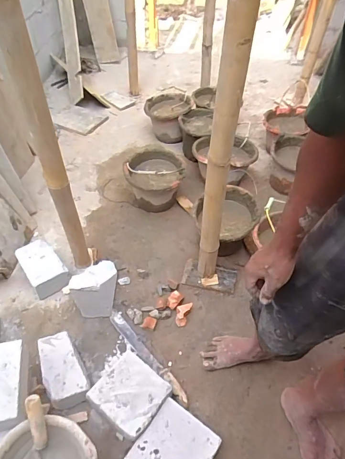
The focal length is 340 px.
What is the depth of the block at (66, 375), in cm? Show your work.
Edge pixels: (46, 336), (76, 405)
Physical size ~ 23.4 cm
Apparent size = sqrt((76 - 46)**2 + (405 - 336)**2) = 75 px
Depth = focal length * physical size / apparent size = 340 * 23.4 / 75 = 106.1 cm
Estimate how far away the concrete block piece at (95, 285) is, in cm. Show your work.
Edge pixels: (102, 260), (102, 317)
Physical size ~ 21.0 cm
Apparent size = 317 - 260 = 57 px
Depth = focal length * physical size / apparent size = 340 * 21.0 / 57 = 125.3 cm
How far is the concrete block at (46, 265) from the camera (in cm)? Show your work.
Edge pixels: (30, 243), (57, 292)
Physical size ~ 22.2 cm
Apparent size = sqrt((57 - 30)**2 + (292 - 243)**2) = 56 px
Depth = focal length * physical size / apparent size = 340 * 22.2 / 56 = 134.8 cm
